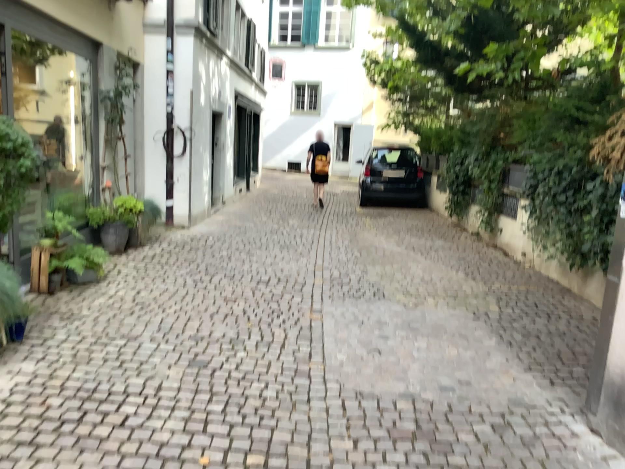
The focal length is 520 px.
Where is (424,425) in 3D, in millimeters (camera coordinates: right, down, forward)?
(620, 1004, 2732)

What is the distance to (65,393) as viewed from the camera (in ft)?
9.12

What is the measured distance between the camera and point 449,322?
14.4 feet

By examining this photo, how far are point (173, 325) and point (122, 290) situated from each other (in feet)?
3.24

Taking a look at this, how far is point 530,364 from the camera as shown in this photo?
11.7ft

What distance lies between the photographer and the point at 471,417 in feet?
9.28

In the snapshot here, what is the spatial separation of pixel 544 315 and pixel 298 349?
2.50m

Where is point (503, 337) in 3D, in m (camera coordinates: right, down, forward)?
(1.55, 0.81, 4.10)

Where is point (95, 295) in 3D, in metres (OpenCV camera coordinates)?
(-1.82, 0.52, 4.45)

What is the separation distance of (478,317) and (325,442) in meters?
2.51

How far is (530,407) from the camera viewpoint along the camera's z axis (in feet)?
9.66

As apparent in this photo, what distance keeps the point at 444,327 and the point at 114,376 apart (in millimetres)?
2575

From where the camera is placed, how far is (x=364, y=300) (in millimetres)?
4902

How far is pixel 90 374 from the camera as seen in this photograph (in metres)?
3.02

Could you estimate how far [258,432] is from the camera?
101 inches

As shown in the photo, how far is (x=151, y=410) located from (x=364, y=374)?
1.33 metres

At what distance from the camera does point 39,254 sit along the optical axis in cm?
433
